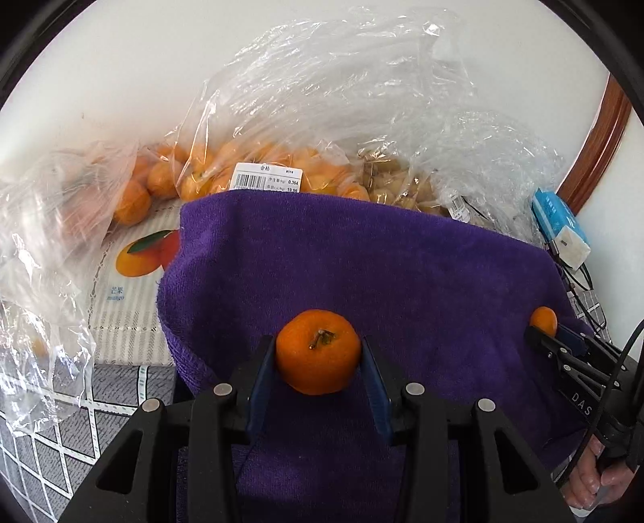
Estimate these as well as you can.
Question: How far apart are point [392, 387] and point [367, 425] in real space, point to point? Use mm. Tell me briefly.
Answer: A straight line from point [392, 387] to point [367, 425] would be 56 mm long.

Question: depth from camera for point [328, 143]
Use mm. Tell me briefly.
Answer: From the viewpoint of this photo, point [328, 143] is 199 mm away.

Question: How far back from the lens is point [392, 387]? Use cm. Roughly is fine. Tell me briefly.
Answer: Relative to the camera, point [392, 387] sits at a depth of 8 cm.

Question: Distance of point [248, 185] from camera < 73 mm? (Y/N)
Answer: N

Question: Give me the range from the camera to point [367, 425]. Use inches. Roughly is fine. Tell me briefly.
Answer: The z-distance from the camera to point [367, 425] is 5 in.

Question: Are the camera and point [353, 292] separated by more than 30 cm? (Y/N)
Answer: N

